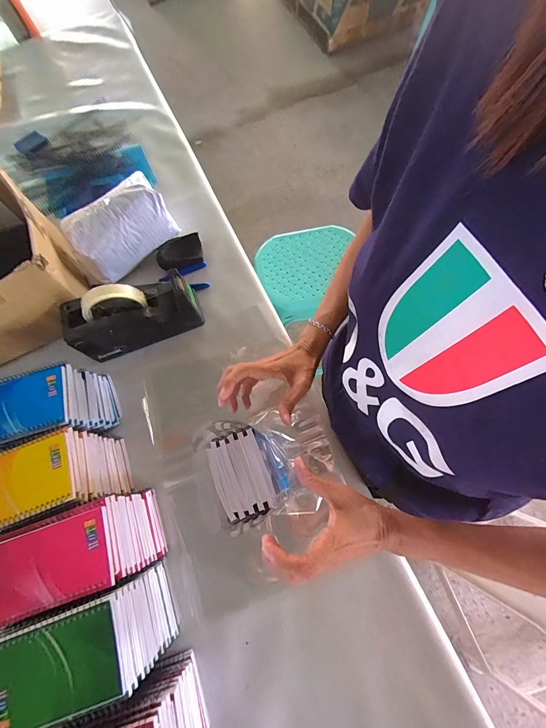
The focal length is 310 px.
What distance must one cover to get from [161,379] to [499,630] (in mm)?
1299

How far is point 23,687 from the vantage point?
296mm

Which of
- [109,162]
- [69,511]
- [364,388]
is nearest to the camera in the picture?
[364,388]

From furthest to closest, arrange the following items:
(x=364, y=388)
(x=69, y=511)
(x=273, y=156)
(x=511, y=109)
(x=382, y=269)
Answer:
(x=273, y=156) → (x=69, y=511) → (x=364, y=388) → (x=382, y=269) → (x=511, y=109)

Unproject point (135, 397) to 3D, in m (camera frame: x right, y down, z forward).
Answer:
(-0.232, 0.057, 0.524)

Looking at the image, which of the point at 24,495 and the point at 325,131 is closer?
the point at 24,495

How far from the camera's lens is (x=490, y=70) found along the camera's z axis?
157 mm

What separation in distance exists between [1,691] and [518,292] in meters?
0.54

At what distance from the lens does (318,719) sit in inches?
14.51

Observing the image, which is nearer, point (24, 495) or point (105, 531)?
point (105, 531)

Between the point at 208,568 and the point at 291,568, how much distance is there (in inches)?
8.38

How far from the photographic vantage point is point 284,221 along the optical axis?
5.253ft

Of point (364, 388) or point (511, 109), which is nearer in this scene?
point (511, 109)

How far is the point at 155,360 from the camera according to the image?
541 mm

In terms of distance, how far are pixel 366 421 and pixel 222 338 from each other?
0.30m

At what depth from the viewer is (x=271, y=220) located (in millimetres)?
1595

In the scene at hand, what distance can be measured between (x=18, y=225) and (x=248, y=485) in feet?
2.09

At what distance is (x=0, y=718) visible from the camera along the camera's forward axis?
0.29m

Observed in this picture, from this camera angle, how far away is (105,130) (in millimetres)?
718

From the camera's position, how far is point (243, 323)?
1.818 feet

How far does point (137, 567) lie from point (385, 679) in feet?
1.09

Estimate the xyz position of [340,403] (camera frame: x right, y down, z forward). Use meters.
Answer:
(0.088, 0.052, 0.407)

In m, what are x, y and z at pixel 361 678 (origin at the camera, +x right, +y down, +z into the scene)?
(0.108, 0.386, 0.381)
